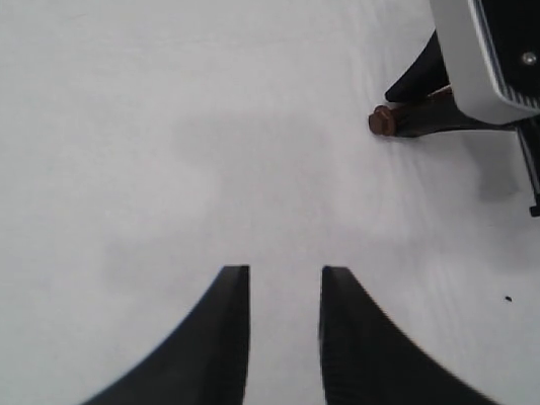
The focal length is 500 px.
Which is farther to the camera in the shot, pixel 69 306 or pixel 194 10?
pixel 194 10

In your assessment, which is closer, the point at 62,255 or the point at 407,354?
the point at 407,354

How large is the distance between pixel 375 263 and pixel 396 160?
0.073 meters

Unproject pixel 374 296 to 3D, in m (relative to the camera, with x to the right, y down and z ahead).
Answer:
(0.061, 0.055, 0.298)

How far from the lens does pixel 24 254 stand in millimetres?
289

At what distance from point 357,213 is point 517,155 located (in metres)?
0.124

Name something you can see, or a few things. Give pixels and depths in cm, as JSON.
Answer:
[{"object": "bolt", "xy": [380, 120], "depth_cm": 32.2}]

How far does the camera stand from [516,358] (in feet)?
0.960

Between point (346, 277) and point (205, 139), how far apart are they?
22.9 centimetres

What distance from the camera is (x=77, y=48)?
0.338 metres

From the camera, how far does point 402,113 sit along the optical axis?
30.6 cm

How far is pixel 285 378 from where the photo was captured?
0.278 meters

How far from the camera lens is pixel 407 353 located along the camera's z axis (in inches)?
3.19

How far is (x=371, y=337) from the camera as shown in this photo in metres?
0.085

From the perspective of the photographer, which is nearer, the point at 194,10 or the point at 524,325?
the point at 524,325

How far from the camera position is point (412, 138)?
1.107 feet

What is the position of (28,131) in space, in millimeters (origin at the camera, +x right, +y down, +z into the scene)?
(-149, -45, 315)

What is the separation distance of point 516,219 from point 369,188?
0.097 m
